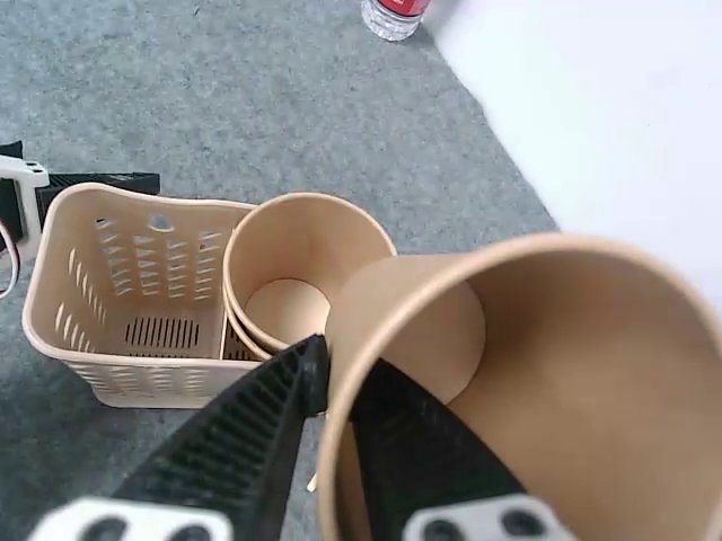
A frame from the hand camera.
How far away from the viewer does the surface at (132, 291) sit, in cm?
33.6 cm.

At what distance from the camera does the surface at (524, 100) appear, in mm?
506 mm.

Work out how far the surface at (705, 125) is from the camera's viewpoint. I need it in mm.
385 mm.

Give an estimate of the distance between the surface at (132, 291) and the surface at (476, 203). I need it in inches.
13.0 in.

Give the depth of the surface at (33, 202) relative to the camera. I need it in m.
0.242 m.

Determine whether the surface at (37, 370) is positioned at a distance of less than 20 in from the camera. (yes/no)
Yes.

